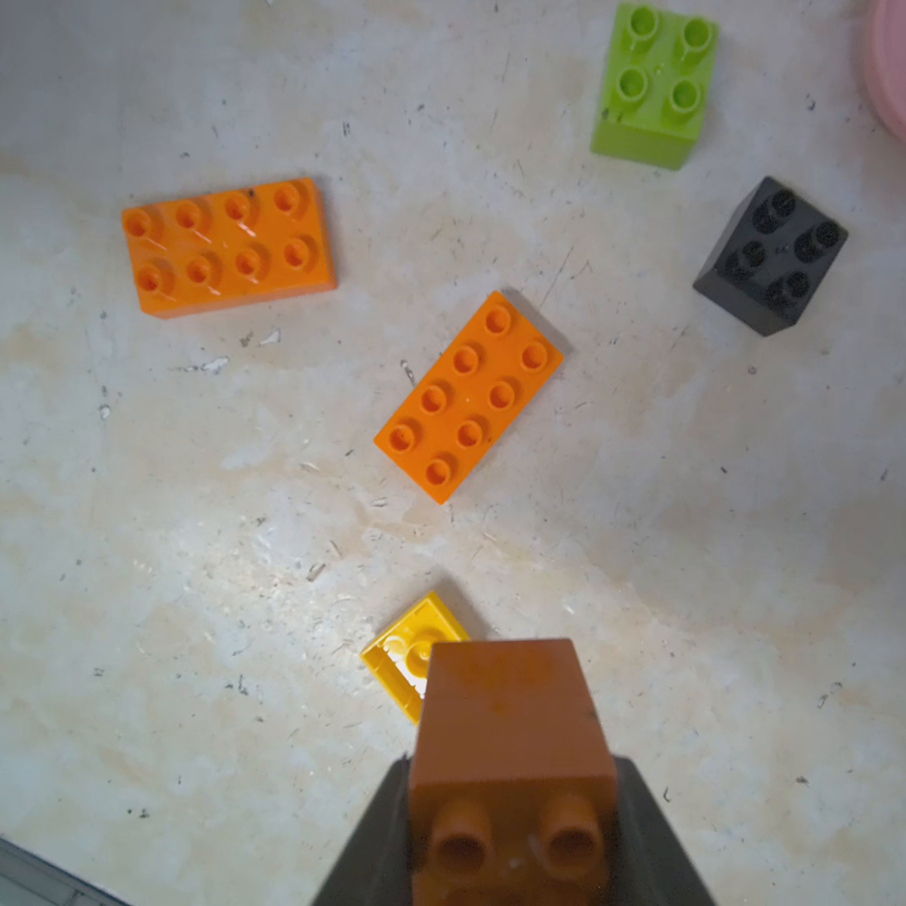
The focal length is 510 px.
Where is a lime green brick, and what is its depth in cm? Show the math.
Pixel: (665, 45)
Edge pixels: (604, 75), (707, 96)
Span in the image = √((707 − 604)² + (96 − 75)²) = 105 px
True span ≈ 3.1 cm
Depth = focal length × true span / span in the image = 510 × 3.1 / 105 = 15.1 cm
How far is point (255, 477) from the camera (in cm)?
18.3
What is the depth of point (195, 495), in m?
0.184
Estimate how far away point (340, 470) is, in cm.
18.3
